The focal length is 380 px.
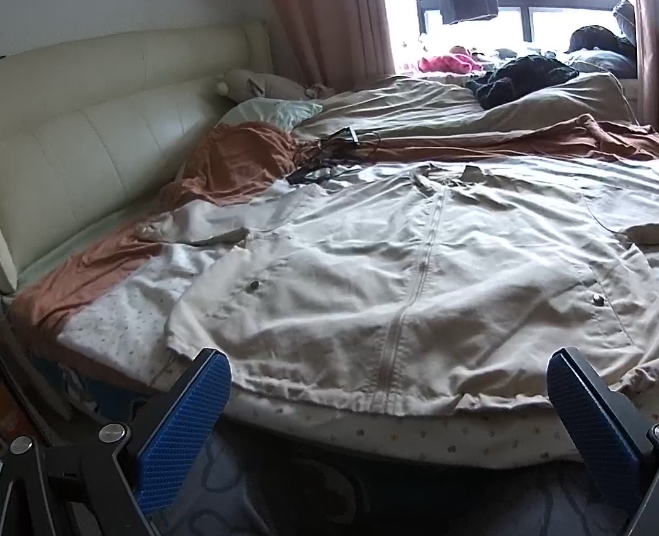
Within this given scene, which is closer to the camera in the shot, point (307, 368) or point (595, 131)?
point (307, 368)

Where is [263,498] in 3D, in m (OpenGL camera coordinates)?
(-0.071, -0.223, -0.319)

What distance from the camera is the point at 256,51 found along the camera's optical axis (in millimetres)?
1867

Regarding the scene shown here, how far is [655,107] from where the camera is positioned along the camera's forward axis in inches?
45.93

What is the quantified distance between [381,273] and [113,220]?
3.431ft

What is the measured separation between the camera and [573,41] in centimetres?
162.0

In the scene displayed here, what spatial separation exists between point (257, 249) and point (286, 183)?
1.557 feet

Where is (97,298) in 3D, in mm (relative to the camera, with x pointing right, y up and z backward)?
(-464, -65, -657)

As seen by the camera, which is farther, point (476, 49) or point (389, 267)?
point (476, 49)

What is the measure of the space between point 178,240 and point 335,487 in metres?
0.635

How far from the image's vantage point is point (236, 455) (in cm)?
35.3

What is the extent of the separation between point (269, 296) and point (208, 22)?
73.10 inches

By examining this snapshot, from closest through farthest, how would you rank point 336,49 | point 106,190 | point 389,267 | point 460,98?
1. point 389,267
2. point 106,190
3. point 460,98
4. point 336,49

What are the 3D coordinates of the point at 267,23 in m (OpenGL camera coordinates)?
(-0.404, 1.384, -1.852)

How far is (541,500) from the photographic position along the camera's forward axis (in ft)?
0.795

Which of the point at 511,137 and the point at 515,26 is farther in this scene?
the point at 515,26

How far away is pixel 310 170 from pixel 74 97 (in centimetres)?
88.2

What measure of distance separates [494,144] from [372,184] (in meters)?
0.448

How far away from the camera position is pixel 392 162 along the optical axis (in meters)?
1.122

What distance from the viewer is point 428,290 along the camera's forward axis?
48.9 centimetres

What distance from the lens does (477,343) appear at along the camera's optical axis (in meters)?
0.366

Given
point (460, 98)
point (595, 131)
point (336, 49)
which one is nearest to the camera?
point (595, 131)

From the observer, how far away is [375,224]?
2.417ft
